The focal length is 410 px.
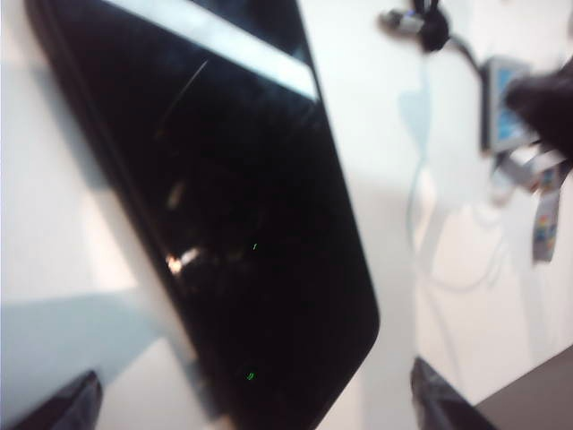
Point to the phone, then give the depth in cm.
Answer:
[242, 224], 12.1 cm

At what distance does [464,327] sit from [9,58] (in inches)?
12.12

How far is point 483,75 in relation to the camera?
285mm

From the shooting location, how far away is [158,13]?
0.100 m

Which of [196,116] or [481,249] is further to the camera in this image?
[481,249]

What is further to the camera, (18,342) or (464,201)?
(464,201)

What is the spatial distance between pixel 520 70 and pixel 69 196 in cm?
35.1

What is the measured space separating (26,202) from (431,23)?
0.649ft

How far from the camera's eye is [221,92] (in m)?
0.113

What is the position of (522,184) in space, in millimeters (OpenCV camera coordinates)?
(175, -25, 314)

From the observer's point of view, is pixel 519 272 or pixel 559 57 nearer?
pixel 519 272

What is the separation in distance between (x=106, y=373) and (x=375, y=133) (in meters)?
0.145

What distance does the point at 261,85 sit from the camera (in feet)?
0.408

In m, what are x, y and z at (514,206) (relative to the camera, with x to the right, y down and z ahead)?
(0.200, -0.009, 0.371)

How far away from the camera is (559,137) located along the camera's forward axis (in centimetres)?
15.1

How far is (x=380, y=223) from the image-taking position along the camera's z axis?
0.201 metres

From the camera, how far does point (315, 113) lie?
0.143m

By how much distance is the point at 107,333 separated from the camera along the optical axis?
4.06 inches
